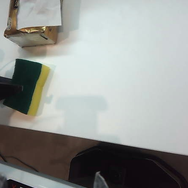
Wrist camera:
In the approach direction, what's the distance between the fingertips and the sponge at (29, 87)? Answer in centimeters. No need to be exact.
27 cm

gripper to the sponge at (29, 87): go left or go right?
Left

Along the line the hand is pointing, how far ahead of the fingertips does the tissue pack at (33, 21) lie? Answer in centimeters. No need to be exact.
31 cm

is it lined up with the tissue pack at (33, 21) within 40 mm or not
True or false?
False

